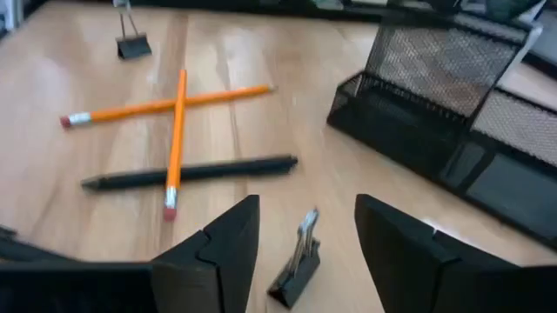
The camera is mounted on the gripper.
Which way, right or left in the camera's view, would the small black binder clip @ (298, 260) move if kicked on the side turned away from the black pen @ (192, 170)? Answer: left
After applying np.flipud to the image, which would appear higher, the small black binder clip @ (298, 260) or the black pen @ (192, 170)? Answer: the small black binder clip
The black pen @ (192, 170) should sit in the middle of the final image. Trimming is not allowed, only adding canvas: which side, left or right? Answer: left
